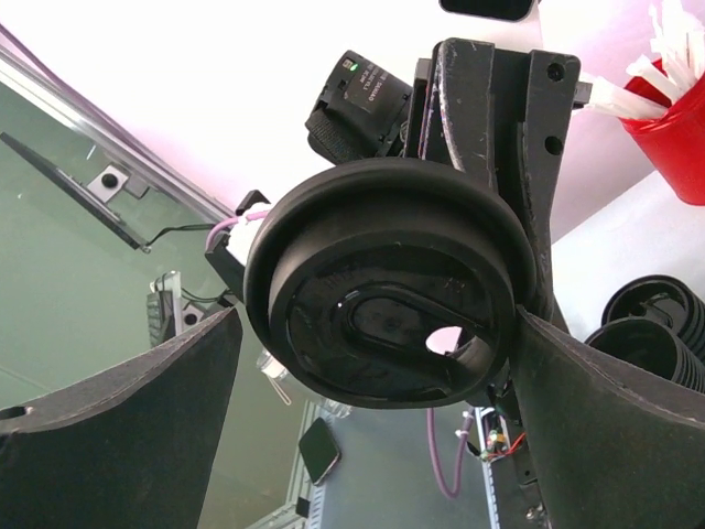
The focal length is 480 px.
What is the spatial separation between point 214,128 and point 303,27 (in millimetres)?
209

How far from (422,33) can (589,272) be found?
15.56 inches

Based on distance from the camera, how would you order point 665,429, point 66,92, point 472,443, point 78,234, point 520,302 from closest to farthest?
point 665,429
point 520,302
point 472,443
point 66,92
point 78,234

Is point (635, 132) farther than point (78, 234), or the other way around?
point (78, 234)

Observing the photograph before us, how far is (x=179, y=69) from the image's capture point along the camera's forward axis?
0.690 m

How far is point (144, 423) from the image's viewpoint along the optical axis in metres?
0.089

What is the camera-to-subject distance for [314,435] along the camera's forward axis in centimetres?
94.7

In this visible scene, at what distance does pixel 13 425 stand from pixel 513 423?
1.935 feet

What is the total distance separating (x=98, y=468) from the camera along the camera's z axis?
2.96 inches

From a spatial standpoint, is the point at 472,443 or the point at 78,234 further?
the point at 78,234

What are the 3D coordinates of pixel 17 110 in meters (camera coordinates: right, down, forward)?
(-0.533, -0.245, 0.778)

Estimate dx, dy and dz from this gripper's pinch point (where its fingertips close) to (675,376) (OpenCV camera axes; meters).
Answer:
(0.220, 0.061, 0.168)

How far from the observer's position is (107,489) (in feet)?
0.256

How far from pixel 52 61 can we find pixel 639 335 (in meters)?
0.826

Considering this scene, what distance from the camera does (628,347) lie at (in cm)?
39.2

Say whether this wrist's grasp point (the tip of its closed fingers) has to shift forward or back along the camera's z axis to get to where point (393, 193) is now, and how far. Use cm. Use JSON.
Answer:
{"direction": "back", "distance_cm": 2.5}

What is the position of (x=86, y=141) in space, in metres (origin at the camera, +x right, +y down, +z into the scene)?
(-0.416, -0.193, 0.763)

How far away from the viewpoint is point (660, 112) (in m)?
0.511

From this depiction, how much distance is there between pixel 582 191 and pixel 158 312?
722 millimetres

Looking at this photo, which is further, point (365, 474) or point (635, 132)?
point (365, 474)

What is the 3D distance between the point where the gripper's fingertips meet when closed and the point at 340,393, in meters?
0.028

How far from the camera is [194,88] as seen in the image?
2.310 ft

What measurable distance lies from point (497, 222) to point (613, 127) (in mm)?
676

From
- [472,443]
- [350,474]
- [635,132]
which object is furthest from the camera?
[350,474]

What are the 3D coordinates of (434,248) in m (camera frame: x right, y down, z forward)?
(0.021, -0.004, 0.119)

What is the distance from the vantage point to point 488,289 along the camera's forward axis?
126mm

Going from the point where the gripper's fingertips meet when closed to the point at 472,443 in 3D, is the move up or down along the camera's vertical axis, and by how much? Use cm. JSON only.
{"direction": "down", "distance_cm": 21.9}
